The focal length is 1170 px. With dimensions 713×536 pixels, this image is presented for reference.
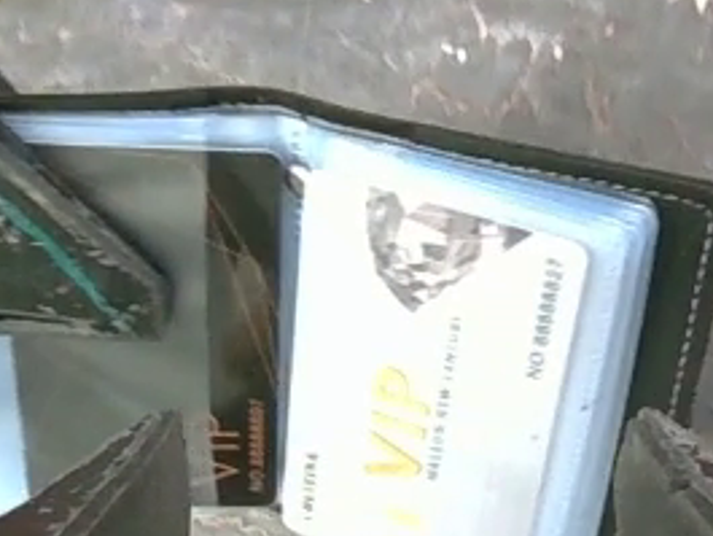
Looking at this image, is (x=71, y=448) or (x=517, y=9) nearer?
(x=71, y=448)

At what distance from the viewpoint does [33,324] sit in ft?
0.740

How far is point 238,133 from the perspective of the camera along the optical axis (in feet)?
0.712

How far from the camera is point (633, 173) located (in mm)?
201

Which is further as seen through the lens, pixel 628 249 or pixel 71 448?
pixel 71 448

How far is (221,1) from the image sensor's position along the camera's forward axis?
16.29 inches

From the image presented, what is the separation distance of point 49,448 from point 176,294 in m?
0.046

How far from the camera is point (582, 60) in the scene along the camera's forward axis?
33.0 centimetres

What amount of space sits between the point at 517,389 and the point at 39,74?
296 mm

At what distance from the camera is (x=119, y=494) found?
113mm

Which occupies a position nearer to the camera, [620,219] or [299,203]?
[620,219]

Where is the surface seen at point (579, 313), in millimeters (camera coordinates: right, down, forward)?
(39, 8, 200)

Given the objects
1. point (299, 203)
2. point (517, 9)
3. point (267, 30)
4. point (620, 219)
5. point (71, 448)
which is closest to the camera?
point (620, 219)

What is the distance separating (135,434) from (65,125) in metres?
0.100

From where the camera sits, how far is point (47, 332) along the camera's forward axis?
22.7 cm

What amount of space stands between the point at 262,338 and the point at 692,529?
0.138 m

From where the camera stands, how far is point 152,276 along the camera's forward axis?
22.6cm

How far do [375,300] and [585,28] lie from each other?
0.495 feet

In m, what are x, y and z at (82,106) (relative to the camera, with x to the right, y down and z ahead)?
(-0.050, -0.030, 0.219)

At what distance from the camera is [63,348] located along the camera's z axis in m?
0.237

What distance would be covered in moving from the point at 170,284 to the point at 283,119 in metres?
0.041

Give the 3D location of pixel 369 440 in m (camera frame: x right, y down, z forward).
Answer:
(0.003, 0.034, 0.231)

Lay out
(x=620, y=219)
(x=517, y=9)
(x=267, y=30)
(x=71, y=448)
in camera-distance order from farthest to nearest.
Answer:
(x=267, y=30) > (x=517, y=9) > (x=71, y=448) > (x=620, y=219)
